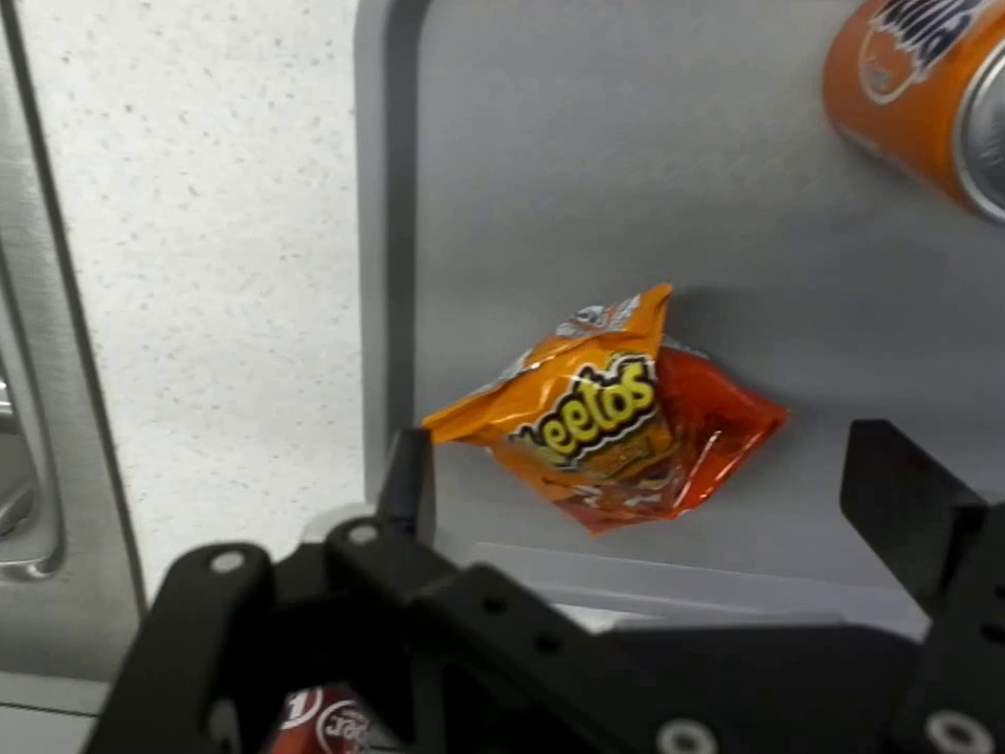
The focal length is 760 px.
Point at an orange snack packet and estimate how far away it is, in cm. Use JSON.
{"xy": [611, 417], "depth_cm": 27.1}
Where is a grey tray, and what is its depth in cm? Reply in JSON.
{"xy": [602, 155], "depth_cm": 28.9}
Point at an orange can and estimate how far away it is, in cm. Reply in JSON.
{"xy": [994, 92], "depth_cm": 17.4}
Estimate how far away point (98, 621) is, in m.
0.44
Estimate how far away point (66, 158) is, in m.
0.31
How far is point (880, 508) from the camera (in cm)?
14.6
